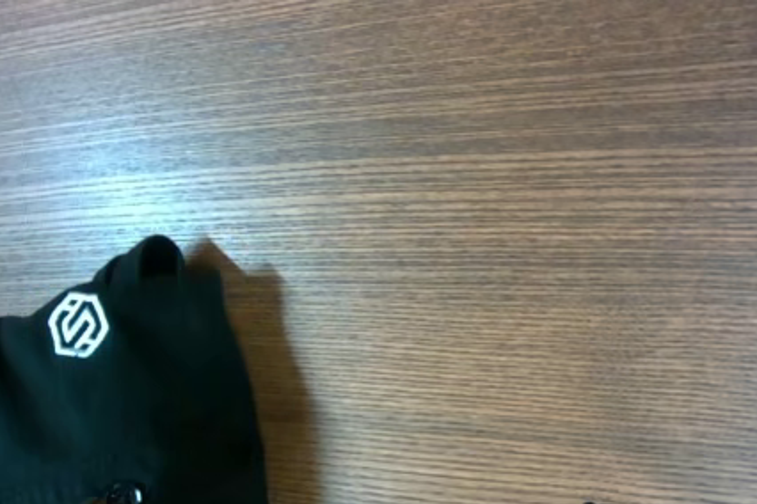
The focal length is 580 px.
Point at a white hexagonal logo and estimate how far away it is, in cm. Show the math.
Pixel: (75, 327)
Endpoints: (79, 291), (79, 357)
Size in pixels = 357 - 291 = 66 px
Physical size ~ 2.4 cm
Distance = focal length * physical size / size in pixels = 580 * 2.4 / 66 = 21.1 cm
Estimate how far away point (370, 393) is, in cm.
21.9
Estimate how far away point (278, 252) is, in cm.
22.4
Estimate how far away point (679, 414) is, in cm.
19.0
